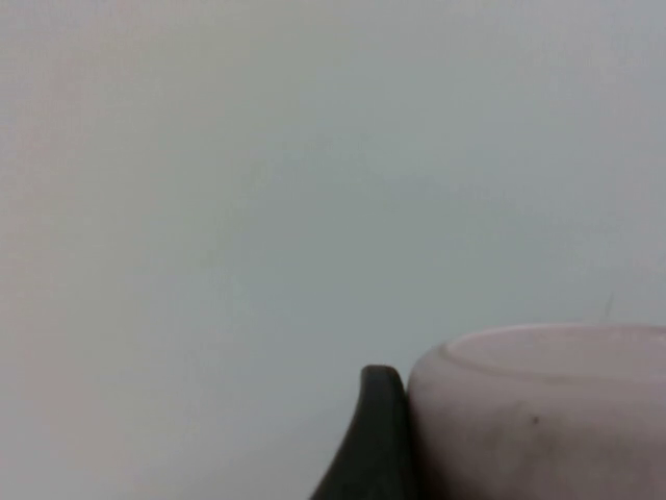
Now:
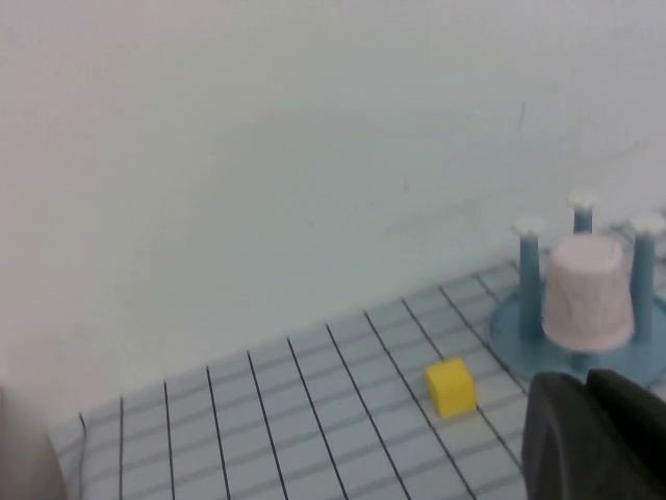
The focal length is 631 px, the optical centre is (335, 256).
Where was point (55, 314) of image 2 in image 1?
out of view
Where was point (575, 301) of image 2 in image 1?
out of view
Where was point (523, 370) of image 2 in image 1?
out of view
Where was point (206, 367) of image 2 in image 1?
out of view
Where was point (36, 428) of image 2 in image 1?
out of view
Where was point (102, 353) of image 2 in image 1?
out of view
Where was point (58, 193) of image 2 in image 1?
out of view
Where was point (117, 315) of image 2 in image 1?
out of view
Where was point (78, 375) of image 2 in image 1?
out of view
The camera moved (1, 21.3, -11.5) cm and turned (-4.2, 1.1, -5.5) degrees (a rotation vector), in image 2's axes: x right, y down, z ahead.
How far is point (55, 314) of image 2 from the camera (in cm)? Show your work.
Match in image 1: out of view, so can't triangulate
Estimated depth ≈ 69.9 cm
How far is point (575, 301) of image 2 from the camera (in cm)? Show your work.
Match in image 1: out of view, so can't triangulate
Estimated depth ≈ 58.2 cm
